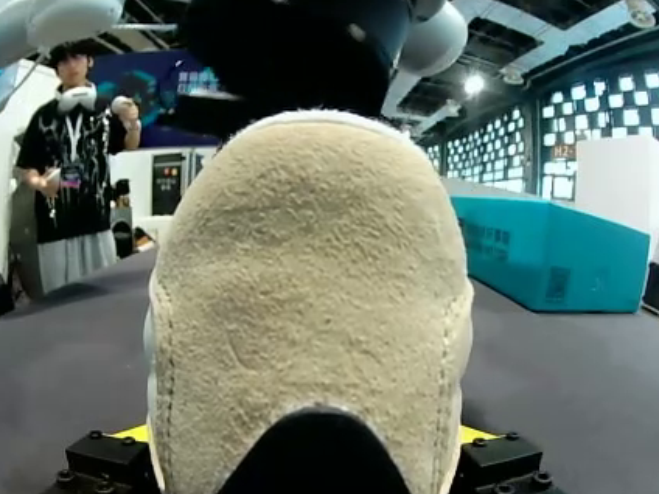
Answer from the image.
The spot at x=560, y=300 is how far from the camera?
I'd estimate 35.9 centimeters.
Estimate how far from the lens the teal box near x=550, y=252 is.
Around 34.9 centimeters.
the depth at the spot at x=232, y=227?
Around 6.1 centimeters.
